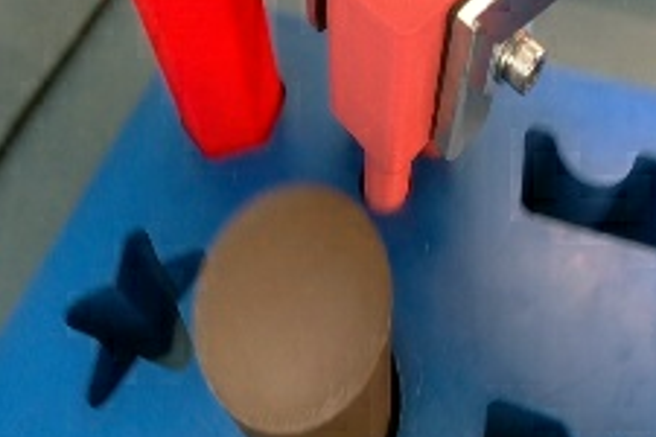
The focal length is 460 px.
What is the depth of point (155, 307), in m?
0.182
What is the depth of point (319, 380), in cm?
8.5
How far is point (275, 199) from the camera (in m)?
0.103
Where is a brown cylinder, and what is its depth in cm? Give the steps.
Position in the image: (293, 301)
Edges: (196, 343), (389, 343)
Apparent span = 389 - 196 = 193 px
Physical span ≈ 3.8 cm
Depth = focal length * physical span / apparent span = 460 * 3.8 / 193 = 9.1 cm
